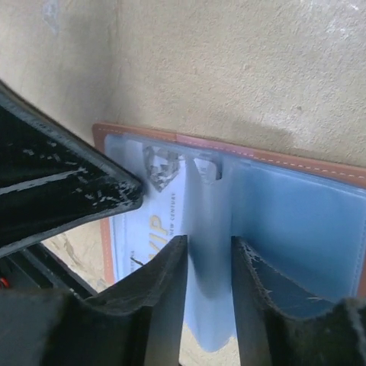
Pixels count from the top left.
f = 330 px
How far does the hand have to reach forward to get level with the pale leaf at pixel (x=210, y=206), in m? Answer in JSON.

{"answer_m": 0.007}

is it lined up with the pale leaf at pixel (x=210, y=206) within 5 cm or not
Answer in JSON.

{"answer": true}

